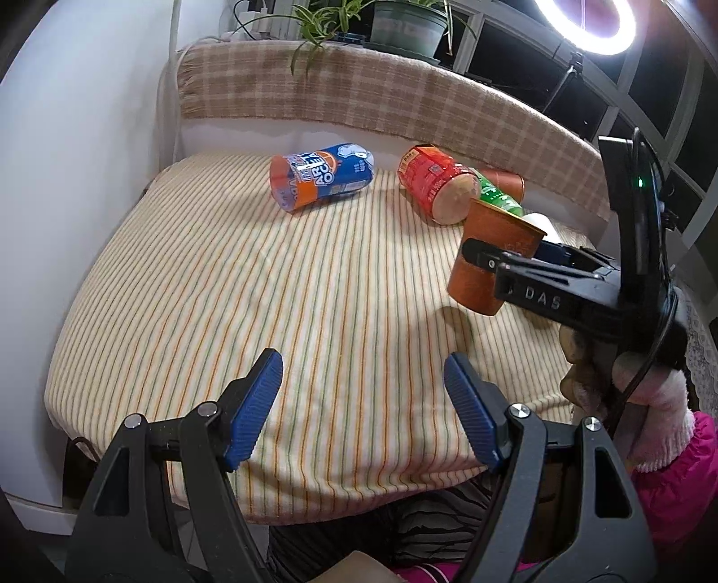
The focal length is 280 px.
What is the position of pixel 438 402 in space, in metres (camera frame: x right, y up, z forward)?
(0.061, -0.092, 0.194)

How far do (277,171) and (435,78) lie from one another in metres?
0.277

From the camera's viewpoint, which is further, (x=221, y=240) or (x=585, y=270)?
(x=221, y=240)

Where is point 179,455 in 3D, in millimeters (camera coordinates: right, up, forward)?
(-54, -52, 57)

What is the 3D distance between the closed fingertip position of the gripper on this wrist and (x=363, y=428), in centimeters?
7.8

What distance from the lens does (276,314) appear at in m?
0.221

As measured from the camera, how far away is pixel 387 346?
22.1 cm

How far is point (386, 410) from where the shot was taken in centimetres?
18.4

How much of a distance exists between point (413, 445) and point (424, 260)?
19.6 centimetres

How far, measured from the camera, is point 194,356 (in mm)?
178

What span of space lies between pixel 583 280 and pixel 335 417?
7.08 inches

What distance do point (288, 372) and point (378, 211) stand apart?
0.769 feet

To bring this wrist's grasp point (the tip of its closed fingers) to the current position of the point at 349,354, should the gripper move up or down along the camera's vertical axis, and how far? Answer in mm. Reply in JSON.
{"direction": "down", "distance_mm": 20}

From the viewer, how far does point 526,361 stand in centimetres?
23.5

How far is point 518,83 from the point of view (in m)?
0.840

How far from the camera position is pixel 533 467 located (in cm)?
4.8

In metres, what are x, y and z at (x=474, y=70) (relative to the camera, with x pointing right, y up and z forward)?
(0.485, 0.906, 0.835)

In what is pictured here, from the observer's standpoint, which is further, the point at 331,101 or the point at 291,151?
the point at 291,151

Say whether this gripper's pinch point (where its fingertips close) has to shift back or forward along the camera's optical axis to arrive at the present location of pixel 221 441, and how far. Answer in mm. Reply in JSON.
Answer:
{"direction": "back", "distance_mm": 68}

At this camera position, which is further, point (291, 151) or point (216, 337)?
point (291, 151)

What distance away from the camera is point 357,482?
6.03 inches

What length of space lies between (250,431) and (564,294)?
149mm

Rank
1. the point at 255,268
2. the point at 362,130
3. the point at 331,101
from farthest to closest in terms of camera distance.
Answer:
the point at 362,130, the point at 331,101, the point at 255,268

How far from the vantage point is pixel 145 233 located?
24.5cm

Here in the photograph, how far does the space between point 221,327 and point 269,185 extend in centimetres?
22.1

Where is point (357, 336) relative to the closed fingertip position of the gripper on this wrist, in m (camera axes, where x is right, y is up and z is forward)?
(-0.001, -0.008, 0.092)

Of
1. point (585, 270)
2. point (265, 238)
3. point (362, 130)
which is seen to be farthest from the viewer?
point (362, 130)
